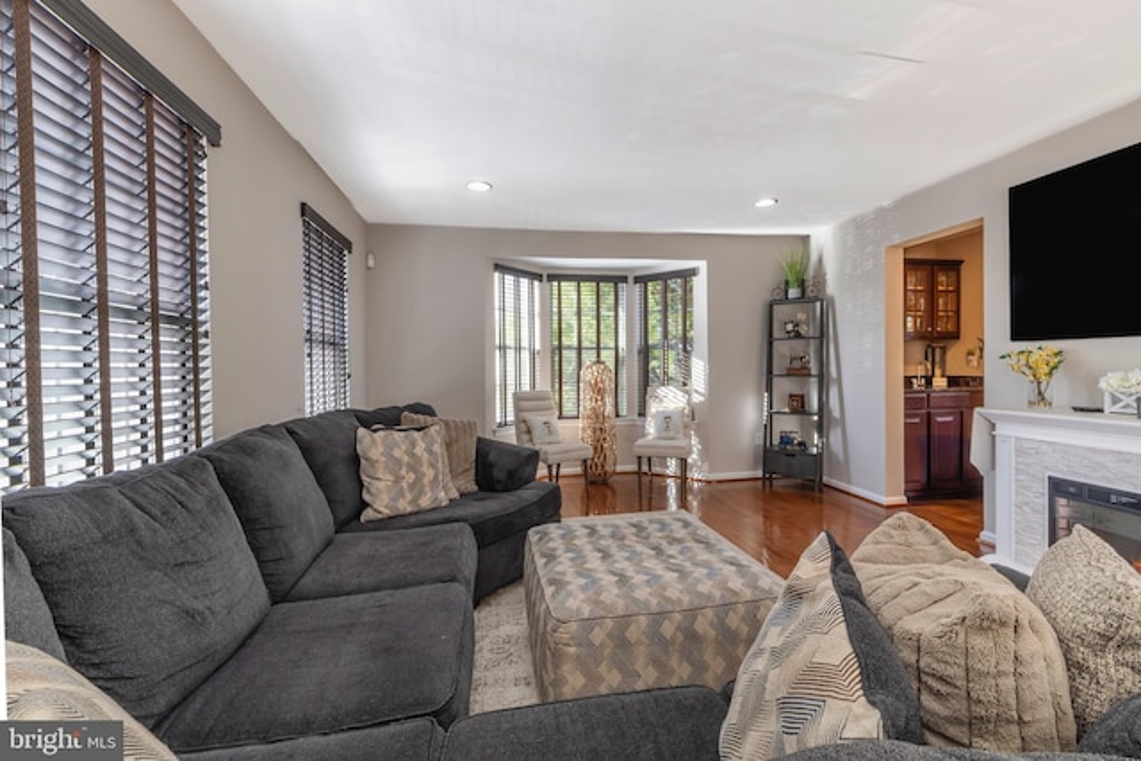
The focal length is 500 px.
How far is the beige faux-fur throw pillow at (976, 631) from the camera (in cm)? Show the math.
Endpoints: (906, 511), (1012, 753)
Real span ≈ 32.9 cm
Span in pixels = sqrt((1012 - 906)^2 + (753 - 511)^2) = 264 px
Distance from the camera = focal length * real span / span in pixels = 500 * 32.9 / 264 = 62.3 cm
